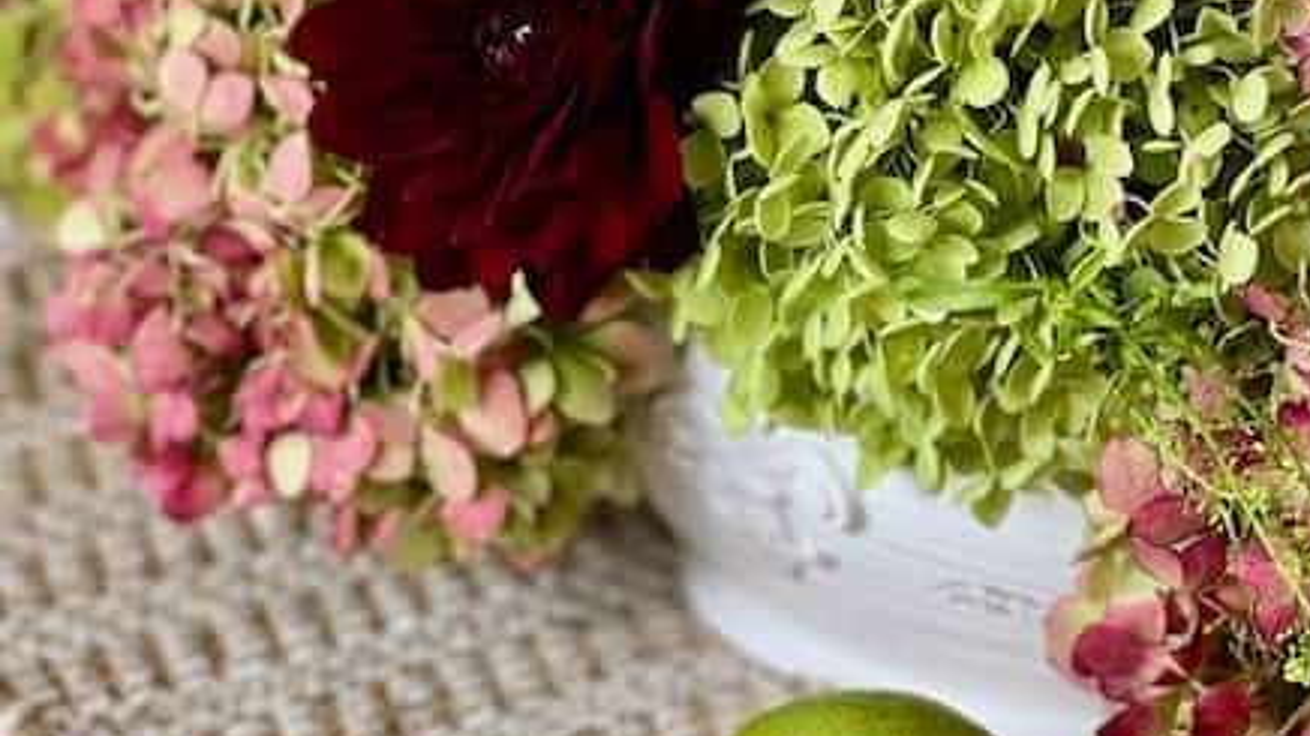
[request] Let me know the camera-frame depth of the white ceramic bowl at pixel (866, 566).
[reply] 117.2 centimeters.
